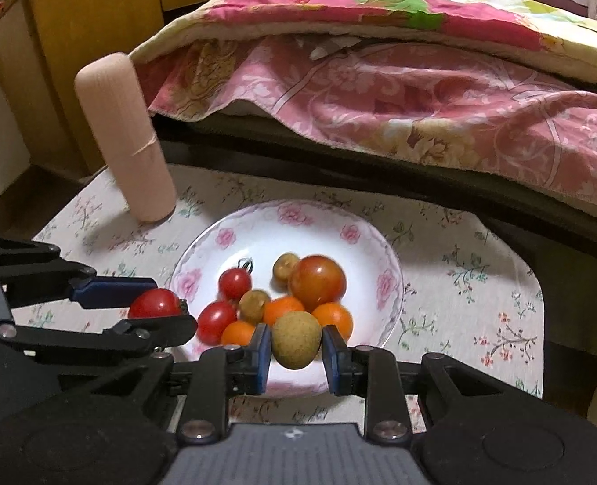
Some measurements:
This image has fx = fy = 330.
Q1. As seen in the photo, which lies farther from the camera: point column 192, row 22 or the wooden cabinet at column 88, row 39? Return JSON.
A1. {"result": "wooden cabinet at column 88, row 39"}

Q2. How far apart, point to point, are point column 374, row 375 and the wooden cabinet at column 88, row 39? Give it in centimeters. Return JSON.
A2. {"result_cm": 81.4}

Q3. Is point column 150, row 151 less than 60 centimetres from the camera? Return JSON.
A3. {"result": true}

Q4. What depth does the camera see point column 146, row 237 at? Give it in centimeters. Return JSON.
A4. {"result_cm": 33.4}

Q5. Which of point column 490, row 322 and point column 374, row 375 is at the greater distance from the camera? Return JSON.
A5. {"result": "point column 490, row 322"}

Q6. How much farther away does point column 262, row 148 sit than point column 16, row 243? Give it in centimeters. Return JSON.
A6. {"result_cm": 20.8}

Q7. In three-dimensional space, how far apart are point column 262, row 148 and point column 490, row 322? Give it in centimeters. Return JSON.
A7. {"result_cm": 27.5}

